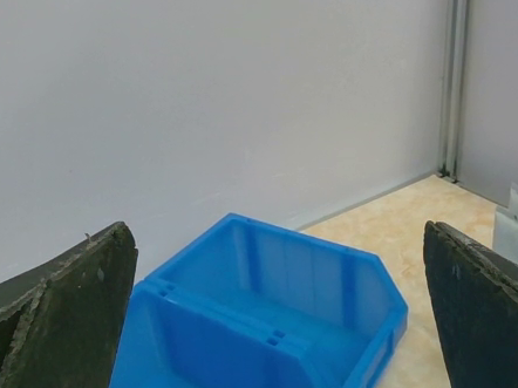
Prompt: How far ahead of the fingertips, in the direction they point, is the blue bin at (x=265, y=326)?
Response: ~10.7 centimeters

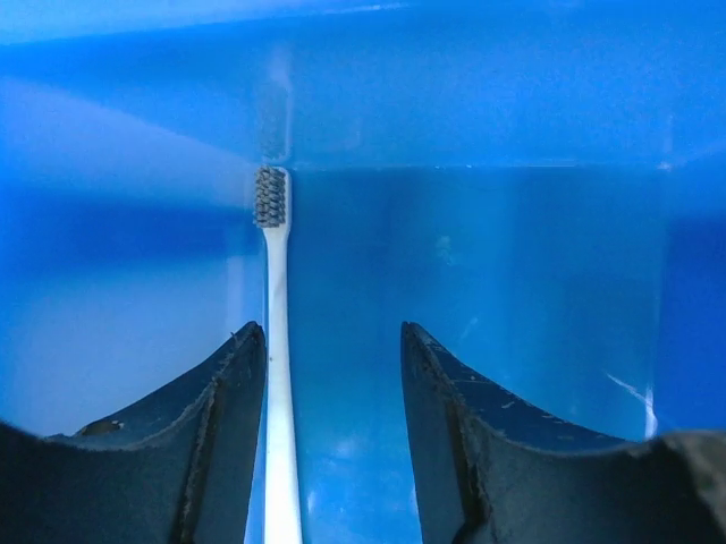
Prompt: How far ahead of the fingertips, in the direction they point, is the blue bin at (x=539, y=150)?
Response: ~3.9 centimeters

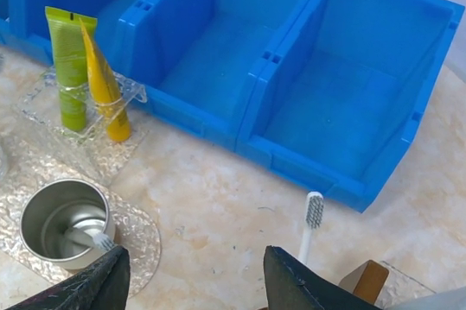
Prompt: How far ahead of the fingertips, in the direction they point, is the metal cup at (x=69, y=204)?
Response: ~15.7 centimeters

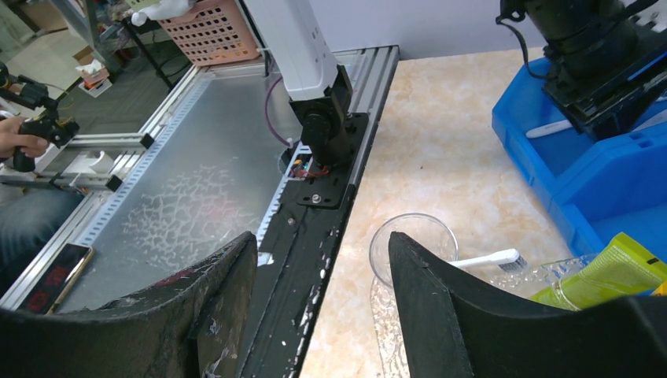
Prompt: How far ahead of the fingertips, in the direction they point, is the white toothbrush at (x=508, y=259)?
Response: ~3.3 centimeters

